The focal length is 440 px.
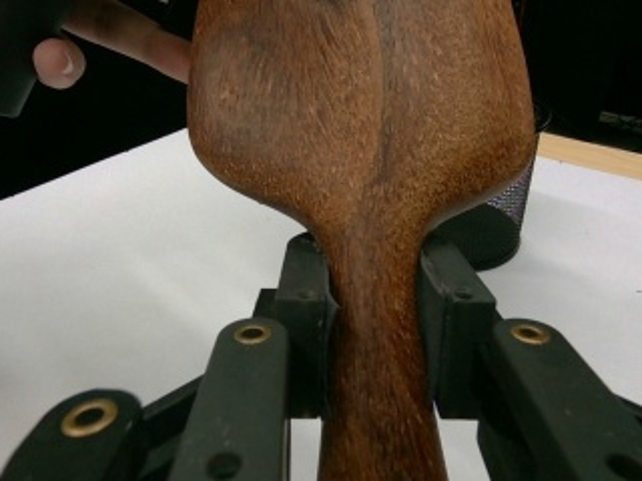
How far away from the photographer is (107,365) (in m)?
0.262

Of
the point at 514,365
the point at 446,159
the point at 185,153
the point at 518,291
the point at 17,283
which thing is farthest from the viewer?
the point at 185,153

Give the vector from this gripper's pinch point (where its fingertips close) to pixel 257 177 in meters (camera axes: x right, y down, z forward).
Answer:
(-0.025, -0.020, -0.018)

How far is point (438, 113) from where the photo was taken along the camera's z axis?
8.7 cm

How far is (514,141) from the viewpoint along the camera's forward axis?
90mm

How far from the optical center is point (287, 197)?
0.304 feet

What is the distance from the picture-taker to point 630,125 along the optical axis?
1744 millimetres

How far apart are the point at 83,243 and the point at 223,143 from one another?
0.330 meters

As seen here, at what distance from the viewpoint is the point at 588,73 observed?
1480 mm

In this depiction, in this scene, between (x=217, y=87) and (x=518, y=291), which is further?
(x=518, y=291)

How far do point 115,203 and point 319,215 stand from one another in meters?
0.384

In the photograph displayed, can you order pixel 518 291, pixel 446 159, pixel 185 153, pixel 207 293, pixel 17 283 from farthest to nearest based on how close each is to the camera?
pixel 185 153 > pixel 17 283 > pixel 207 293 > pixel 518 291 > pixel 446 159

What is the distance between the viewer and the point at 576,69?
1.539 meters

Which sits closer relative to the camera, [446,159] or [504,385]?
[504,385]

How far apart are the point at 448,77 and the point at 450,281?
4.2 cm

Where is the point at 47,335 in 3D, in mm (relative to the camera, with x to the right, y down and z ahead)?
(-179, 62, 287)

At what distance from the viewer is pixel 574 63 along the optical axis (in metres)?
1.543

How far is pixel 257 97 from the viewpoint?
93 millimetres

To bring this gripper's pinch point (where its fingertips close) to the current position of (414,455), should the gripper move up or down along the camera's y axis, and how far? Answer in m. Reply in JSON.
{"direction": "down", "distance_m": 0.031}

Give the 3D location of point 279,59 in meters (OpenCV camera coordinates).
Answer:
(-0.009, -0.038, 0.091)

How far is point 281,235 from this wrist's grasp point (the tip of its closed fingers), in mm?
242

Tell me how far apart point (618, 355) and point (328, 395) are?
0.220 m

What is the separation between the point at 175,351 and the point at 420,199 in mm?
222

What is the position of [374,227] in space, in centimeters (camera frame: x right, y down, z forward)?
(1.1, -0.3, 8.7)

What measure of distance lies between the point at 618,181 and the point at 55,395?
1.439ft

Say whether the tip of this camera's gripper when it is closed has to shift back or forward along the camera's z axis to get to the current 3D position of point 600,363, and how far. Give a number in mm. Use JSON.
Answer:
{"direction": "forward", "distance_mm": 113}

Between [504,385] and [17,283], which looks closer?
[504,385]
